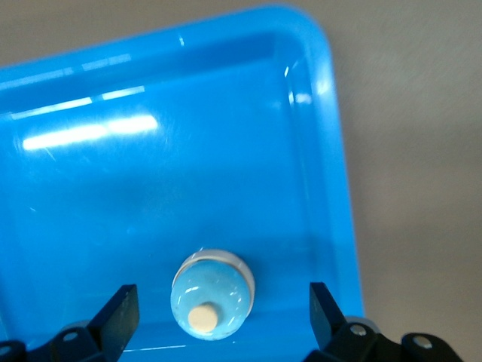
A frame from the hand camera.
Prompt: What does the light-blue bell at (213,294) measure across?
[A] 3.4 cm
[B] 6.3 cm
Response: B

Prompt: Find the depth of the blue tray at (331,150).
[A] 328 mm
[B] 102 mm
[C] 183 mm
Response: C

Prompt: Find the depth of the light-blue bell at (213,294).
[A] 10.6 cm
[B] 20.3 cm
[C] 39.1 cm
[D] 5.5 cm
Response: B

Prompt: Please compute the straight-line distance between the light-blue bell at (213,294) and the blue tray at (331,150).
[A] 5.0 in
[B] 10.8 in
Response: A

